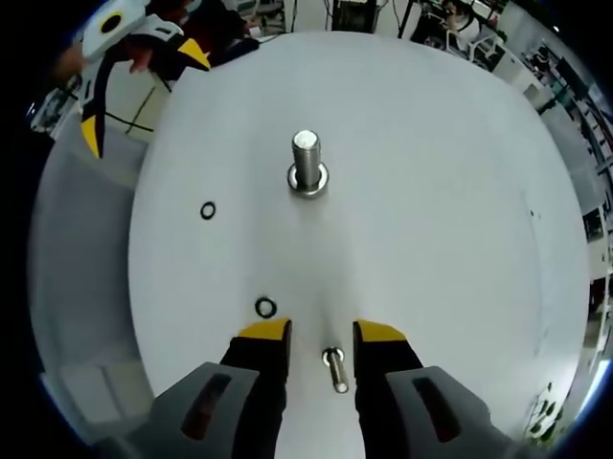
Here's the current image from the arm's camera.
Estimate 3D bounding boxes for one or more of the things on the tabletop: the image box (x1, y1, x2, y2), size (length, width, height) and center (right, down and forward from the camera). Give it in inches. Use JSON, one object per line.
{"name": "silver metal bolt", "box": [322, 347, 349, 393], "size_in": [0.7, 0.5, 2.3], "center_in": [0.8, 3.8, 4.8]}
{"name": "silver metal bolt", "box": [287, 130, 329, 199], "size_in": [1.3, 1.1, 2.6], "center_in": [0.0, -1.8, 6.1]}

